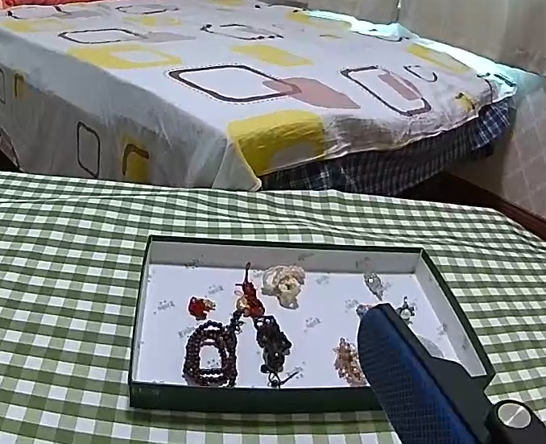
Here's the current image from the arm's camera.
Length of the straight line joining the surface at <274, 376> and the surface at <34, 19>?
About 156.8cm apart.
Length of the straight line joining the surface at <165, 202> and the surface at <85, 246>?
About 14.6cm apart.
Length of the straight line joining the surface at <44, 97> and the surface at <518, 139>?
About 167.7cm apart.
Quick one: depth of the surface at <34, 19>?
It's 147.4cm away.
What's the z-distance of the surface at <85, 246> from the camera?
The depth is 54.3cm.
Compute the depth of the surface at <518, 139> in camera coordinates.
The surface at <518, 139> sits about 177.1cm away.
